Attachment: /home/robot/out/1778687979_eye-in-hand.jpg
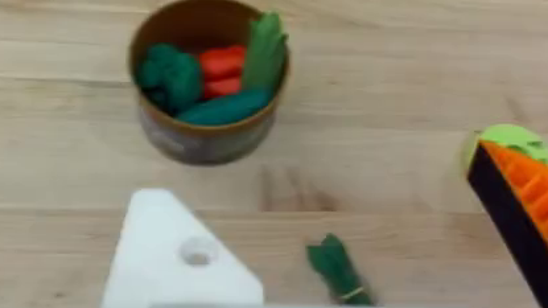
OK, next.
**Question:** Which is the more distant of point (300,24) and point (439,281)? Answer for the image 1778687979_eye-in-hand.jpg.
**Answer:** point (300,24)

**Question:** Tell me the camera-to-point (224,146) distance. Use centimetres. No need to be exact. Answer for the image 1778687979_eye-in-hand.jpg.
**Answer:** 42

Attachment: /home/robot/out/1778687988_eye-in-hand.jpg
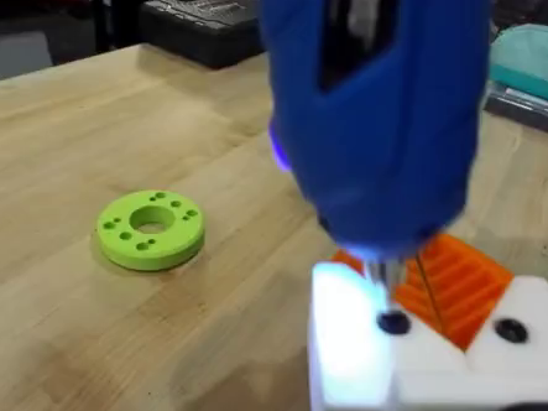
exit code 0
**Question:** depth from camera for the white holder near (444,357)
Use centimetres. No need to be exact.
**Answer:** 10

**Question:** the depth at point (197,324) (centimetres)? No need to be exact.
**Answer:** 34

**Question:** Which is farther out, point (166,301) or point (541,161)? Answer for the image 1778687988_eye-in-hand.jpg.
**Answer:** point (541,161)

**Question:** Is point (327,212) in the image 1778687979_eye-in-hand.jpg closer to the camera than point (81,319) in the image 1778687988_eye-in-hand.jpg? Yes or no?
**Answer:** No

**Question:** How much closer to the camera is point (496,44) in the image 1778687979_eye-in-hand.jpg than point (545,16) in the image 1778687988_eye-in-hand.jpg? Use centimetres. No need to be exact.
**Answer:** 95

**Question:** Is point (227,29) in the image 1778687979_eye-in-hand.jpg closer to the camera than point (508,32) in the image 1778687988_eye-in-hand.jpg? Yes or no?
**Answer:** Yes

